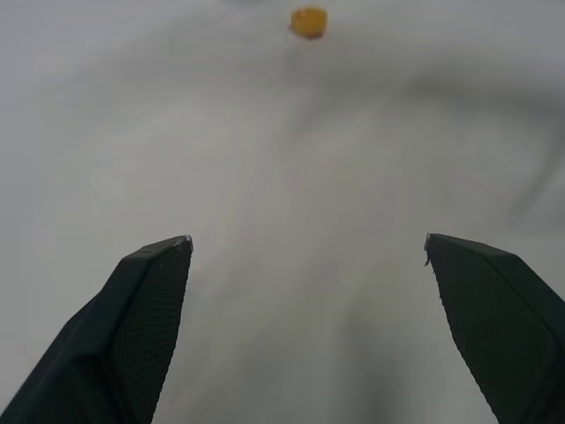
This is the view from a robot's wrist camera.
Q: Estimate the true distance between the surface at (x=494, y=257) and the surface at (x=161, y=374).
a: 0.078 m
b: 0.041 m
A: a
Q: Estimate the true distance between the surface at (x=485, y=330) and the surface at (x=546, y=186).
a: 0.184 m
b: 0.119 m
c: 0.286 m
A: a
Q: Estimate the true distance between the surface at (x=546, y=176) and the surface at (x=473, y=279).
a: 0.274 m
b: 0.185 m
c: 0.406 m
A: b
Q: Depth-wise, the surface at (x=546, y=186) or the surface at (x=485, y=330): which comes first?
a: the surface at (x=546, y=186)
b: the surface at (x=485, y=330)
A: b
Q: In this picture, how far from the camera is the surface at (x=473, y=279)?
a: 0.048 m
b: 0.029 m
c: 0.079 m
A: c
